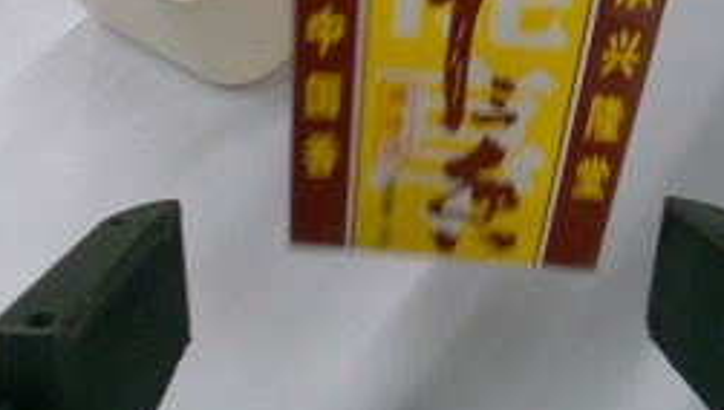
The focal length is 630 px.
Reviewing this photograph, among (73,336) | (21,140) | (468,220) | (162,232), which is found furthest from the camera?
(21,140)

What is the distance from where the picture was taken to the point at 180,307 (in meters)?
0.096

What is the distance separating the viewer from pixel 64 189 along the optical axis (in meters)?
0.235

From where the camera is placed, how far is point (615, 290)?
164 mm

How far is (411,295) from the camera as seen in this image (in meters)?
0.177

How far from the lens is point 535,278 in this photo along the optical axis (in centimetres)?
17.2

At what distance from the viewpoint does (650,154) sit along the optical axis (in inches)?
7.30

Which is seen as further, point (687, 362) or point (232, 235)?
point (232, 235)

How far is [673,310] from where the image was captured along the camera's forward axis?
3.69 inches

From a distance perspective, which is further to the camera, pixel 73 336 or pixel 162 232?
pixel 162 232

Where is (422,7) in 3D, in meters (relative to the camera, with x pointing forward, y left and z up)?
(0.099, -0.010, 0.031)

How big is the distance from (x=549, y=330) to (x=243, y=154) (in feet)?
0.395

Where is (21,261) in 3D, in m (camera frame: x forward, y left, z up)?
(0.219, 0.121, -0.020)

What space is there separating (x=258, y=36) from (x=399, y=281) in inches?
4.00

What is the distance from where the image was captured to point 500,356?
0.162 m

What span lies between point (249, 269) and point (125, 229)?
10.9cm

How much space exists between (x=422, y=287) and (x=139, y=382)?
0.353ft

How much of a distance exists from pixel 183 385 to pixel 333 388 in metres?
0.045

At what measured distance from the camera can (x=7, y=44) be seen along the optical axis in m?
0.304

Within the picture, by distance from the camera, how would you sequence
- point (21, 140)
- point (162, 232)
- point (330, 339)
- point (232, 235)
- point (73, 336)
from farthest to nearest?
point (21, 140), point (232, 235), point (330, 339), point (162, 232), point (73, 336)

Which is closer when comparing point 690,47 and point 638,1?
point 638,1

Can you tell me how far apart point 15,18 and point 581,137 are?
0.312m

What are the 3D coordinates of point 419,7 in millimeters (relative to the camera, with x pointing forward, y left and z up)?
(99, -9, 31)
